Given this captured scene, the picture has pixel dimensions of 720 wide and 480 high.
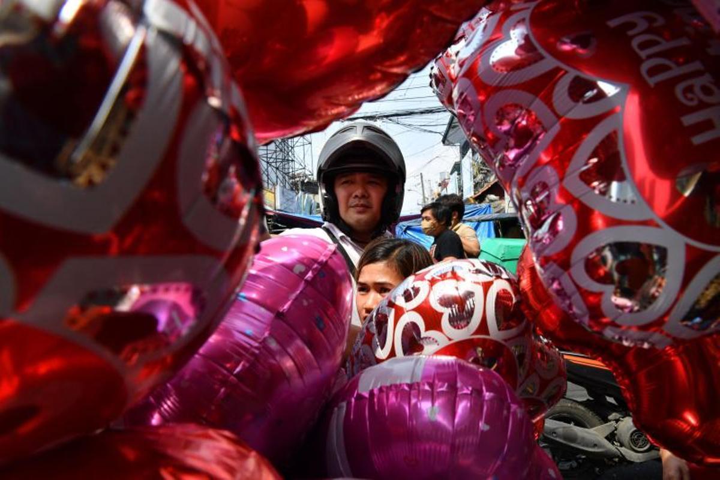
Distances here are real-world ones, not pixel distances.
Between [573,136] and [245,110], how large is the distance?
1.34 feet

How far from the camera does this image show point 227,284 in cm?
38

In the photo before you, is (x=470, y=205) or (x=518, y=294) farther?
(x=470, y=205)

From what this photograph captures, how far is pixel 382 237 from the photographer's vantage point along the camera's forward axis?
5.49 ft

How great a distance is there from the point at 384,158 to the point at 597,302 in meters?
0.97

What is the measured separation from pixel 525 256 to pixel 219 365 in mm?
577

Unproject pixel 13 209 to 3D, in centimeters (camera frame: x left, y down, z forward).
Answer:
(16, -1, 26)

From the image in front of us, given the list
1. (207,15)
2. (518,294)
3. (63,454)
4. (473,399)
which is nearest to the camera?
(63,454)

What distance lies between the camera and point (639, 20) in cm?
64

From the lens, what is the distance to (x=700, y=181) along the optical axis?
57cm

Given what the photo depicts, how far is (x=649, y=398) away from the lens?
2.68ft

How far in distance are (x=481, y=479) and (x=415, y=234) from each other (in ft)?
28.0

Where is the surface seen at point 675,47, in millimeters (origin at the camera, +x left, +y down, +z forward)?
(-344, -210, 615)

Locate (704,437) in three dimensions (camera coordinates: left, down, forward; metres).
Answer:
(-0.48, 0.28, 0.79)

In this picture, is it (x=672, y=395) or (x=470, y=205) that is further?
(x=470, y=205)

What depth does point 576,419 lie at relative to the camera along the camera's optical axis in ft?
8.98

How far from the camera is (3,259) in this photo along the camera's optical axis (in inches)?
10.5

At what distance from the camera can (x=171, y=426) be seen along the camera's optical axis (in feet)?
1.73

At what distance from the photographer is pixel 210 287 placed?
14.2 inches

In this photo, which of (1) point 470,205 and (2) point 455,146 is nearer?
(1) point 470,205

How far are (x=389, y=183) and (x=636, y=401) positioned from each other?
94 cm

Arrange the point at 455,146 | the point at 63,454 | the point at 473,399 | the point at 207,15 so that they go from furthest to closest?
1. the point at 455,146
2. the point at 473,399
3. the point at 207,15
4. the point at 63,454

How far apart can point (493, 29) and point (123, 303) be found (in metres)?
0.62
